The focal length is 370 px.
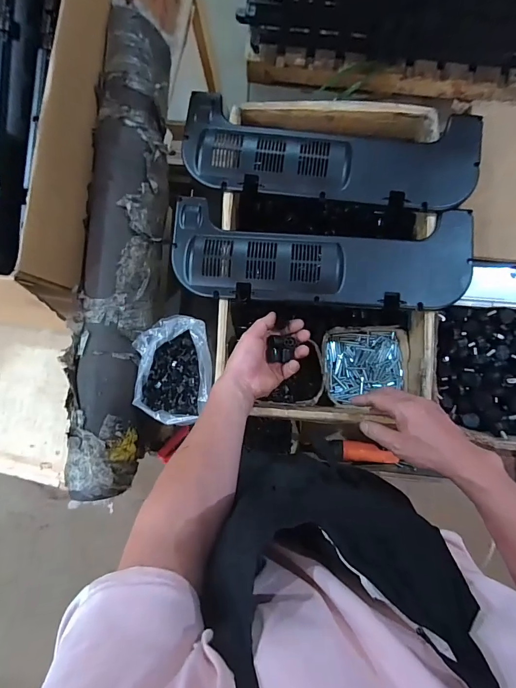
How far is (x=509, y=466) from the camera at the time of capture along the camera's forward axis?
77.5cm

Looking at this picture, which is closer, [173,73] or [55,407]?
[55,407]

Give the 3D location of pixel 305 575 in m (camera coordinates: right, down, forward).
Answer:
(0.040, 0.196, 0.316)

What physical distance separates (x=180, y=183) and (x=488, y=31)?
4.628 ft

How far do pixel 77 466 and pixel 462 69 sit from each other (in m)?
1.77

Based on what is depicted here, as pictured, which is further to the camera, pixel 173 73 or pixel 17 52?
pixel 173 73

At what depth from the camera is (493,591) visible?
0.964 feet

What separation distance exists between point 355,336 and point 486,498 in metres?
0.37

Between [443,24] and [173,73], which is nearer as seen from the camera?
[173,73]

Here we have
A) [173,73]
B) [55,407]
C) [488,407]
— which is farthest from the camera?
[173,73]

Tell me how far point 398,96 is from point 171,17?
1.06 m

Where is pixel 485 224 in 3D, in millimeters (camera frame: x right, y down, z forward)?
(405, -213, 664)

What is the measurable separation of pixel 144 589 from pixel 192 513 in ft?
0.36

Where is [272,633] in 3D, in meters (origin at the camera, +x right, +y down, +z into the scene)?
(0.010, 0.200, 0.258)

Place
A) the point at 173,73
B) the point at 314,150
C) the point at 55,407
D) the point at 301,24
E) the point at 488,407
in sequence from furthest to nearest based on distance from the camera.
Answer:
the point at 301,24 > the point at 173,73 > the point at 55,407 > the point at 488,407 > the point at 314,150

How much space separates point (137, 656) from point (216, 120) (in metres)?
0.70

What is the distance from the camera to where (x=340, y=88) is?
1.43m

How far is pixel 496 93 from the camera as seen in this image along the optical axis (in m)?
1.40

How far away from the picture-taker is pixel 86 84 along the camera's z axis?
0.62 m

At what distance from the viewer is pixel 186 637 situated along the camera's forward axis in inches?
11.10

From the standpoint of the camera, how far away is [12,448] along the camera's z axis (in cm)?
81.8

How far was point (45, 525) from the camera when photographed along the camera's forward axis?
1.49 metres

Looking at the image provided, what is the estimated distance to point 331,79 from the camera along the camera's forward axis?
1.40 meters
